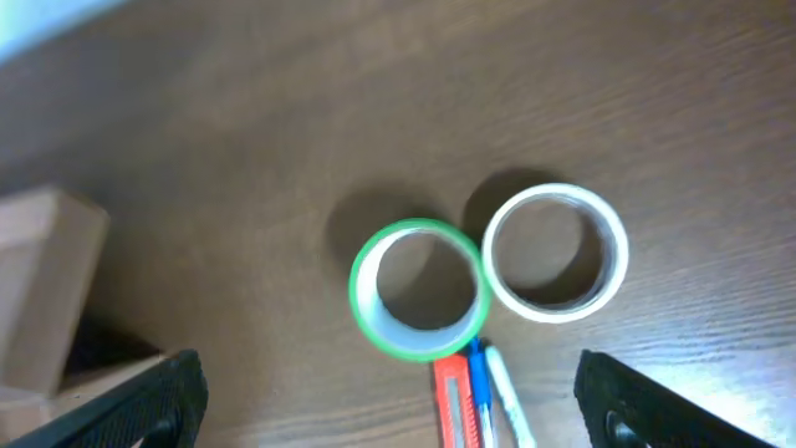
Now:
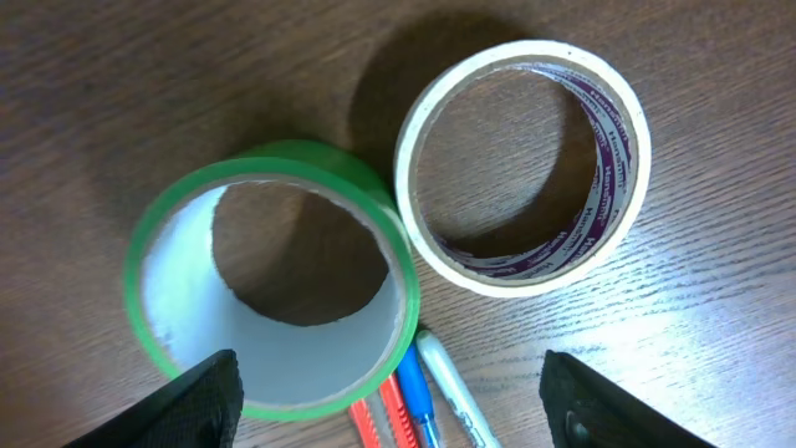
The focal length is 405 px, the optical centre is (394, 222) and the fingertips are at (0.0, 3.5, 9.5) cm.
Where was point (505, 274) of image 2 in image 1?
[543, 308]
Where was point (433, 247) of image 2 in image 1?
[503, 285]
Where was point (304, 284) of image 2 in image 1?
[421, 302]
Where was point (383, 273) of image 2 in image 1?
[470, 302]
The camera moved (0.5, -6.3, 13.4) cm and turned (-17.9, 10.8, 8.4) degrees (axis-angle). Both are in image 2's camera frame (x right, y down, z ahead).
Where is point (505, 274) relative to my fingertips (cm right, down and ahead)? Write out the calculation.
Same point in image 1: (543, 308)
Lens distortion: small
Corrected for the turn = (543, 308) rotated by (17.9, -10.8, -8.4) degrees = (461, 163)
Disparity in y = 163 - 274 = -111 px
Pixels from centre = 163 - 222 = -59 px
Depth = (focal length * move down - pixels from centre * move ahead) / disparity = (405 * (-6.3) - (-59) * 13.4) / (-111) = (-2551.5 - (-790.6)) / (-111) = -1760.9 / (-111) = 15.9 cm
Right of the camera = (x - centre x) * depth / focal length = (505 - 394) * 15.9 / 405 = 4.4 cm
Down from the camera = (y - centre y) * depth / focal length = (274 - 222) * 15.9 / 405 = 2.0 cm
Offset = (right, down, depth) - fingertips = (4.4, 2.0, 15.9) - (0.0, 3.5, 9.5) = (4.4, -1.5, 6.4) cm
Between the fingers? no
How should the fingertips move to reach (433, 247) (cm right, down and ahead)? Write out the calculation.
Same point in image 1: (503, 285)
Lens distortion: small
Corrected for the turn = (503, 285) rotated by (17.9, -10.8, -8.4) degrees = (423, 147)
Disparity in y = 147 - 247 = -100 px
Pixels from centre = 147 - 222 = -75 px
Depth = (focal length * move down - pixels from centre * move ahead) / disparity = (405 * (-6.3) - (-75) * 13.4) / (-100) = (-2551.5 - (-1005)) / (-100) = -1546.5 / (-100) = 15.5 cm
Right of the camera = (x - centre x) * depth / focal length = (433 - 394) * 15.5 / 405 = 1.5 cm
Down from the camera = (y - centre y) * depth / focal length = (247 - 222) * 15.5 / 405 = 1.0 cm
Offset = (right, down, depth) - fingertips = (1.5, 1.0, 15.5) - (0.0, 3.5, 9.5) = (1.5, -2.5, 6.0) cm
Between the fingers? no
